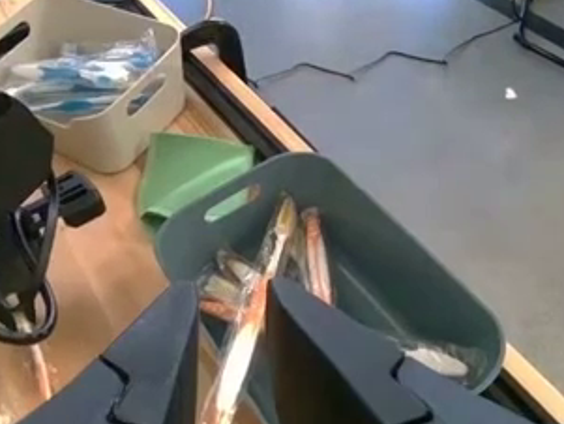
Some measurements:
Q: Where along the depth axis is the white bin seen at (77,66), counting from the camera? Give it in mm.
A: around 550 mm
Q: If you measured straight from the wrapped orange toothbrush seen at (225,366) to pixel (30,278) with a ruler, what would you get? Give it in mm.
A: around 132 mm
Q: how far apart the grey bin seen at (394,291) and the white bin seen at (77,66)
Give it in mm.
A: around 350 mm
Q: What depth does the camera see the grey bin seen at (394,291) at? Give it in mm.
A: around 431 mm
Q: Depth to pixel (132,269), please. Give it in mm.
A: around 487 mm
